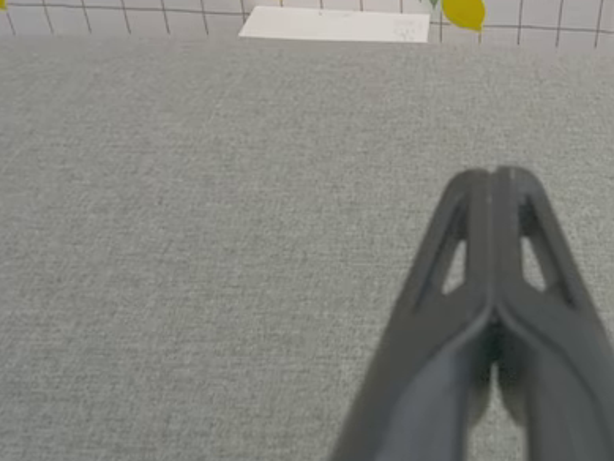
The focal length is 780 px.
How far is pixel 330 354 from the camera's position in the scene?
257 mm

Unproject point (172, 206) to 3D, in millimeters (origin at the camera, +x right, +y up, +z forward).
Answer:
(-52, 11, 324)

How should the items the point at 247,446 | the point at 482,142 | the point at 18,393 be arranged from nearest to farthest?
the point at 247,446
the point at 18,393
the point at 482,142

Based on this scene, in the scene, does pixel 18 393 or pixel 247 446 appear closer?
pixel 247 446

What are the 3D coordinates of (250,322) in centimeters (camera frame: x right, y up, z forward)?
(-1.8, -3.0, 27.2)

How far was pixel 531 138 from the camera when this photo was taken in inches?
13.27

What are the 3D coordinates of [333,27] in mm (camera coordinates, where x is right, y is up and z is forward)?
(30, 243, 909)

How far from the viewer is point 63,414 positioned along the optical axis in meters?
0.254

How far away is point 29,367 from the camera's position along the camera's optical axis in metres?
0.270

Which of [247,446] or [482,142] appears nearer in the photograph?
[247,446]

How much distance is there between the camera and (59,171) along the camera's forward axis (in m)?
0.355

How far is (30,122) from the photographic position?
39.2 centimetres

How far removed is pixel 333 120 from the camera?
1.192 ft

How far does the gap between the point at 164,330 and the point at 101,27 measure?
845 millimetres

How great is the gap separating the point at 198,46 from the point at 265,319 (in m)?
0.233

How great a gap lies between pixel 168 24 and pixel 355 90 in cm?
67.5

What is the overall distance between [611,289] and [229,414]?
5.24 inches

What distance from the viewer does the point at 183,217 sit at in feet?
1.045

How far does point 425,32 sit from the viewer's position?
2.920 ft

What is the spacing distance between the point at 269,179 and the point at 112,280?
0.075m

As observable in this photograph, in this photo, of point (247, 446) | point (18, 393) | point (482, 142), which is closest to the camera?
point (247, 446)

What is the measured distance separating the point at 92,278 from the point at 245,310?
0.198 ft
